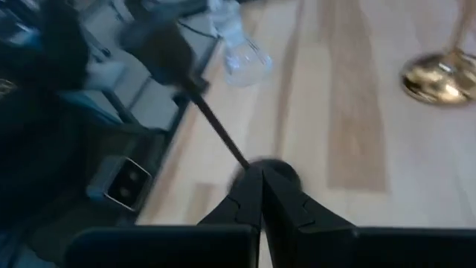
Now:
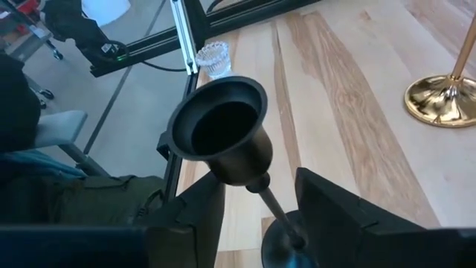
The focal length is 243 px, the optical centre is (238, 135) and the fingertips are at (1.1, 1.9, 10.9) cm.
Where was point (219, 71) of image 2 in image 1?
[226, 27]
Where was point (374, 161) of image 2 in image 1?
[354, 127]
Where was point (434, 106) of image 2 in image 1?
[428, 81]
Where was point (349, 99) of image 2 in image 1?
[351, 70]
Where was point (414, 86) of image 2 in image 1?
[412, 62]
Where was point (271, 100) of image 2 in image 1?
[277, 64]
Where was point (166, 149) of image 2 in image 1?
[179, 98]
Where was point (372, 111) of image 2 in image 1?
[368, 84]
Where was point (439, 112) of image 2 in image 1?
[432, 88]
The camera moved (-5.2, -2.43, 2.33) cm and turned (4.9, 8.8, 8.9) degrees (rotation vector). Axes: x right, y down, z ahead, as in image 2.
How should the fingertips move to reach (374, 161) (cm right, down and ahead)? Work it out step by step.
Same point in image 1: (354, 127)
Lens distortion: small
Corrected for the turn = (354, 127) rotated by (-4.9, -8.8, -8.9) degrees = (310, 134)
Disparity in x = 310 - 374 = -64 px
Pixels from centre = 310 - 238 = 72 px
Depth = (focal length · move right - pixels from centre · move ahead) / disparity = (243 · (-5.2) - 72 · 2.33) / (-64) = (-1263.6 - 167.76) / (-64) = -1431.36 / (-64) = 22.4 cm
Right of the camera = (x - centre x) · depth / focal length = (374 - 238) · 22.4 / 243 = 12.5 cm
Down from the camera = (y - centre y) · depth / focal length = (161 - 135) · 22.4 / 243 = 2.4 cm
From the fingertips = (right, down, depth) - fingertips = (12.5, 2.4, 22.4) - (1.1, 1.9, 10.9) = (11.4, 0.5, 11.5) cm
Would closing now pinch that exact spot? no
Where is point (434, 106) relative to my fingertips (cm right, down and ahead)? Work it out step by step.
Same point in image 1: (428, 81)
Lens distortion: small
Corrected for the turn = (428, 81) rotated by (-4.9, -8.8, -8.9) degrees = (364, 84)
Disparity in x = 364 - 434 = -70 px
Pixels from centre = 364 - 238 = 126 px
Depth = (focal length · move right - pixels from centre · move ahead) / disparity = (243 · (-5.2) - 126 · 2.33) / (-70) = (-1263.6 - 293.58) / (-70) = -1557.18 / (-70) = 22.2 cm
Right of the camera ≈ 18.1 cm
Down from the camera ≈ -2.7 cm
From the fingertips = (right, down, depth) - fingertips = (18.1, -2.7, 22.2) - (1.1, 1.9, 10.9) = (17.0, -4.6, 11.3) cm
Would closing now pinch that exact spot? no
